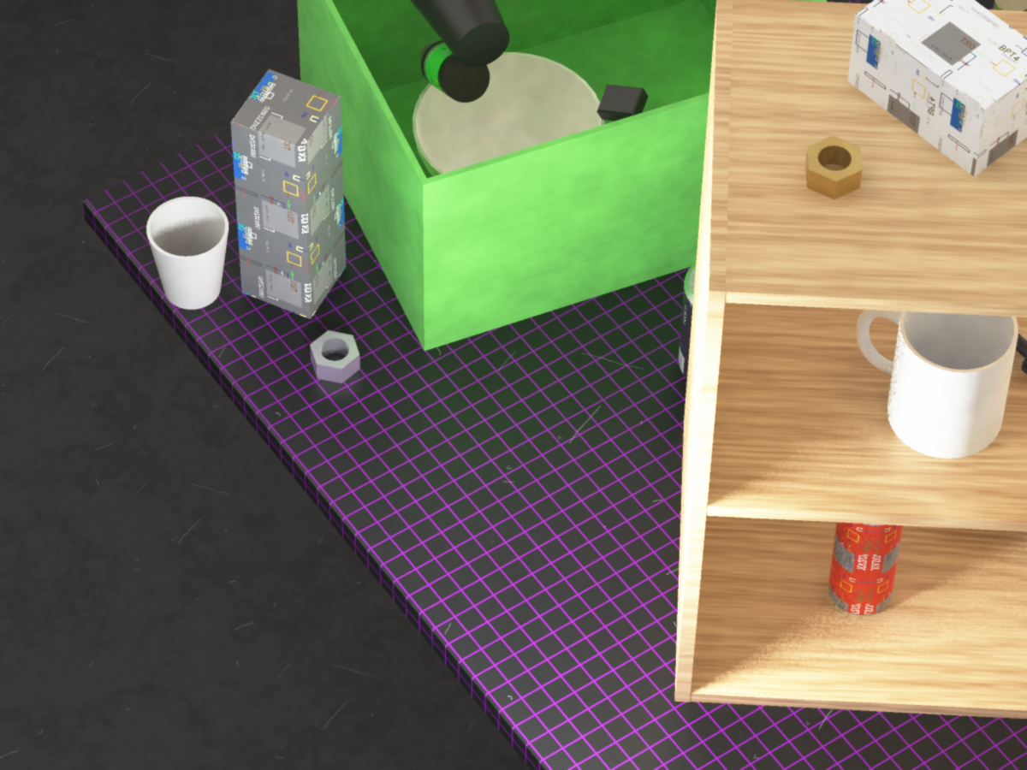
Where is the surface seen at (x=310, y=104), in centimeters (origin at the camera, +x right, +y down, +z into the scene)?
(-17.0, -23.5, 328.3)

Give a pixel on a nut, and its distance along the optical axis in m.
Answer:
(836, 156), 2.843 m

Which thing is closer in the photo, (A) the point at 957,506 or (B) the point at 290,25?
(A) the point at 957,506

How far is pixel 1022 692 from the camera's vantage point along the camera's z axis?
318.5cm

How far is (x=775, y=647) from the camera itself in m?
3.209

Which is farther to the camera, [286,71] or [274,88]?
[286,71]

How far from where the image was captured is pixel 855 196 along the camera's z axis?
283.2 cm

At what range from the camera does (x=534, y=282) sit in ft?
11.154

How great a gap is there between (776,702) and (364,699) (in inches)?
43.27

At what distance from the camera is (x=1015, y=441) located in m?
3.020

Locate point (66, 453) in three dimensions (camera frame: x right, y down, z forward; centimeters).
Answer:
(-50.4, 7.7, 441.4)

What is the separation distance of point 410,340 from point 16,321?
1.213 metres

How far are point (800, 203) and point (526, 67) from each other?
29.83 inches

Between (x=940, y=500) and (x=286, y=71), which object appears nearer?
(x=940, y=500)

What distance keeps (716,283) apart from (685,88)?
0.846m

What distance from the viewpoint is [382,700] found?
4.214 meters

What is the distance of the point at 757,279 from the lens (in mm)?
2783

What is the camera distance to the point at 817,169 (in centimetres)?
282.0
